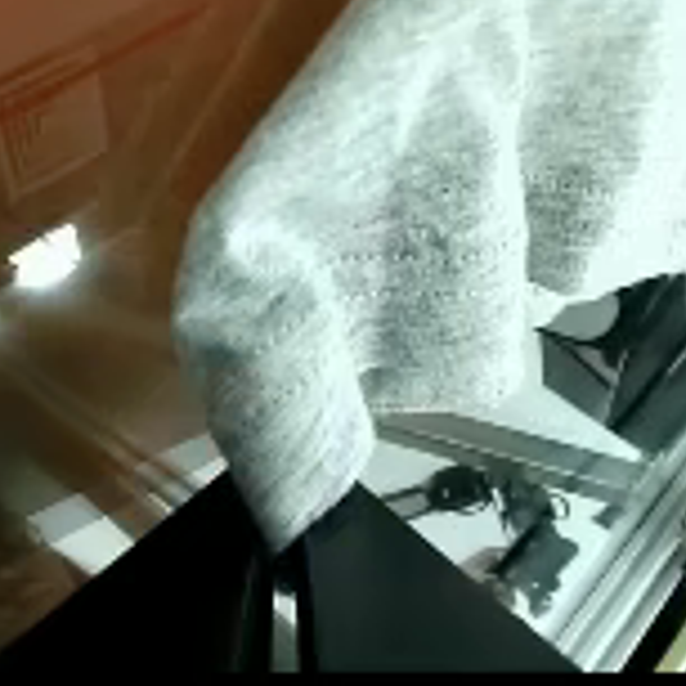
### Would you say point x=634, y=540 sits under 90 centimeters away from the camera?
Yes

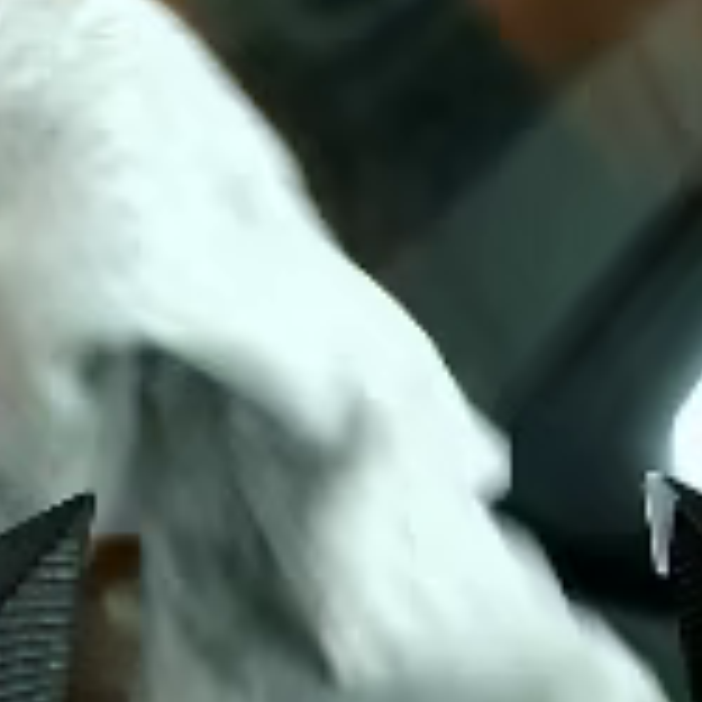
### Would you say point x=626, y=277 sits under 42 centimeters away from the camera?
No

